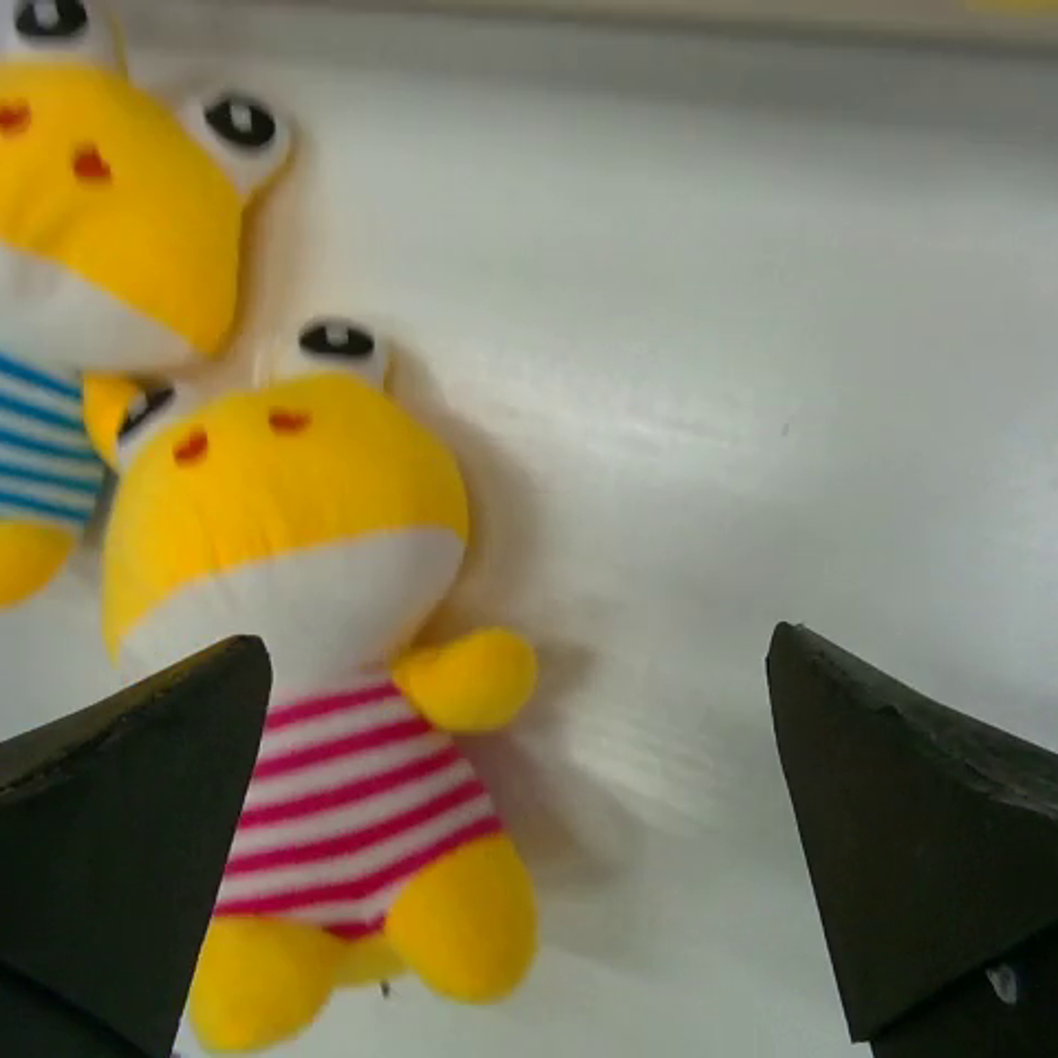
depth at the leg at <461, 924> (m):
0.230
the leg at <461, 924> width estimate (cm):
3.8
